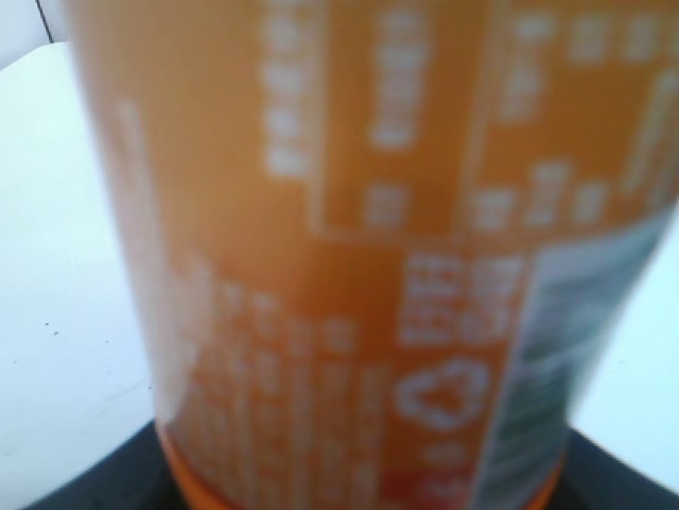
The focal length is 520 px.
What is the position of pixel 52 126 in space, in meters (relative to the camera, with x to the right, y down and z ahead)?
(-0.222, -0.085, 0.407)

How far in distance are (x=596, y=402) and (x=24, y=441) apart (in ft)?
0.643

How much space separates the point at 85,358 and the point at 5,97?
0.361 m

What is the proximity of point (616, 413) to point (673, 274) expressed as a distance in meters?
0.086

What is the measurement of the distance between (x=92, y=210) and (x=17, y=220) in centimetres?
4.1

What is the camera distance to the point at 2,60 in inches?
23.25

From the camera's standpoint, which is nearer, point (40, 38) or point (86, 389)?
point (86, 389)

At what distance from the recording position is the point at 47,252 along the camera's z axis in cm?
27.1

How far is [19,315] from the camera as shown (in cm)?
23.4

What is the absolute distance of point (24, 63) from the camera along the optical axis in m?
0.541

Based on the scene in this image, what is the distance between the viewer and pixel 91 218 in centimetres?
29.6

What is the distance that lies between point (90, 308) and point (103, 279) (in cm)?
1.9

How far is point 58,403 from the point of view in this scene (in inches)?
7.64

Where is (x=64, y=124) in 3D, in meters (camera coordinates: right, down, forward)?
(-0.214, -0.088, 0.410)

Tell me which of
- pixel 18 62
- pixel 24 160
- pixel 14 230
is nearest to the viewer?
pixel 14 230

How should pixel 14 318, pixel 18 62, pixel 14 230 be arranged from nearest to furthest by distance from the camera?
1. pixel 14 318
2. pixel 14 230
3. pixel 18 62

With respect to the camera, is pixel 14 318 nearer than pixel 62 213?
Yes

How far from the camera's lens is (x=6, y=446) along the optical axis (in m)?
0.180

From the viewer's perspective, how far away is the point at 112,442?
179 mm

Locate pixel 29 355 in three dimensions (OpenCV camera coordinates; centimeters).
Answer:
(-12.6, 4.8, 21.4)

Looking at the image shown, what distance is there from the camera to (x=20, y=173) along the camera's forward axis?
345 mm

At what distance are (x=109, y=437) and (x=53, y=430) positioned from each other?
0.85 inches

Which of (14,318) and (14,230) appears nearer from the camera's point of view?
(14,318)
